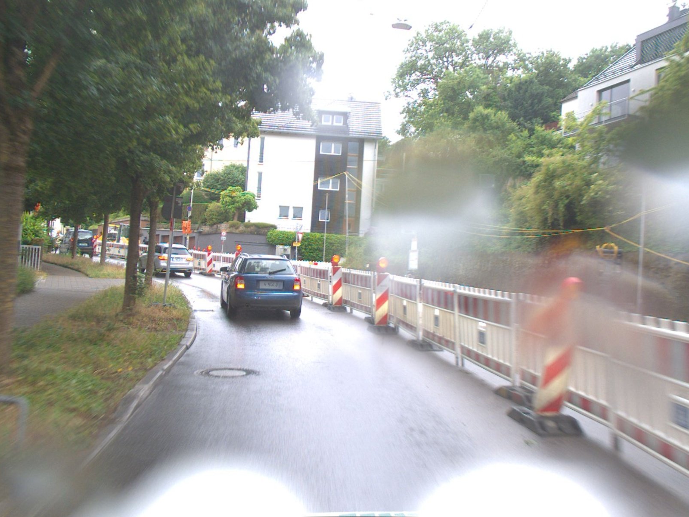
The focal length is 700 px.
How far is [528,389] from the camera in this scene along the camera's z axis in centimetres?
660

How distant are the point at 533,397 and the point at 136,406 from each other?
3655mm

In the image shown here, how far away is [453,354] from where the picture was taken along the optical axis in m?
10.7

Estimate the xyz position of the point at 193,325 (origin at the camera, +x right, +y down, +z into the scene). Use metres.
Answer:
(-2.76, 1.17, 12.79)

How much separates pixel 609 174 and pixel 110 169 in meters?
16.2

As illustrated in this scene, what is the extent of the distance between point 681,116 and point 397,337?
940cm

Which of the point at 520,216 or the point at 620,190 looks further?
the point at 520,216

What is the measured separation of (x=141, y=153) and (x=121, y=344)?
2853 mm

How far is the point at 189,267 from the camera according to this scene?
32159 millimetres

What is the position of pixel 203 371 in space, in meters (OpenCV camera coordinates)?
(-1.76, 1.33, 8.68)

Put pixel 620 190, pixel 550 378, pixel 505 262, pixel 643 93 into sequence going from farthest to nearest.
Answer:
pixel 505 262 → pixel 620 190 → pixel 643 93 → pixel 550 378

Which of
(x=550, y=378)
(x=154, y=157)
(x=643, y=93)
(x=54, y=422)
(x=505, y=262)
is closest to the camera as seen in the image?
(x=54, y=422)

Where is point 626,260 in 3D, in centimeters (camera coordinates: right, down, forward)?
(814, 7, 1994)

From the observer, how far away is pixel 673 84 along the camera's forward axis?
17570 millimetres

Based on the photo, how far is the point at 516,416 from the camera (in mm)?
6702

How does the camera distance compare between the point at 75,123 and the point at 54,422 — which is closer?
the point at 54,422

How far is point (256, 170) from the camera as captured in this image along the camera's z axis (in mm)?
56656

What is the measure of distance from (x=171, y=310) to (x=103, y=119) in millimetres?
6329

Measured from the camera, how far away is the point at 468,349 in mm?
9699

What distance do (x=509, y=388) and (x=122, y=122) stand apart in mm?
5569

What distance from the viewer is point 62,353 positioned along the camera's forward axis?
8628 millimetres

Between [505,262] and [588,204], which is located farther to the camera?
[505,262]

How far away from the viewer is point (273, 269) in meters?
15.5
